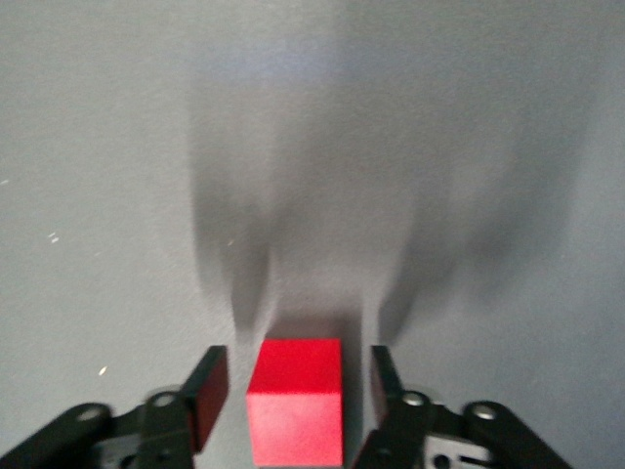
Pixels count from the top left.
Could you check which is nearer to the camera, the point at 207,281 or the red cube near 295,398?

The red cube near 295,398.

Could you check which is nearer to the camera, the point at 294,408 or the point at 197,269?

The point at 294,408.

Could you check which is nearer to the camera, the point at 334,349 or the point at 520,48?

The point at 520,48.

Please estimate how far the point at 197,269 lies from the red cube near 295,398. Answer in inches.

Approximately 2.5 inches.

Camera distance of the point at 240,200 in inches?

Approximately 5.8 inches.

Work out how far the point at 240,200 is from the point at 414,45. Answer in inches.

Approximately 3.3 inches.

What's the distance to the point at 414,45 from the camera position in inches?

Approximately 5.0 inches.

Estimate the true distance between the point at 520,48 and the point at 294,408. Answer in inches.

Approximately 5.8 inches.

